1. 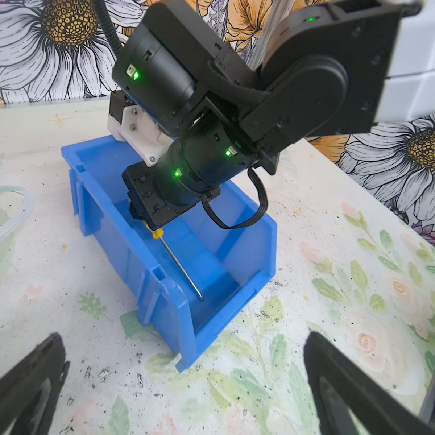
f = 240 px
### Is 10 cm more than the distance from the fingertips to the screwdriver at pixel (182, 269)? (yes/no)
no

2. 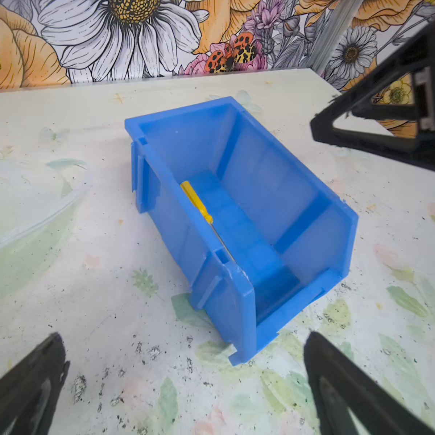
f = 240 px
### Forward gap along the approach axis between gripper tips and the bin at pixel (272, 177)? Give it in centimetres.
22.6 cm

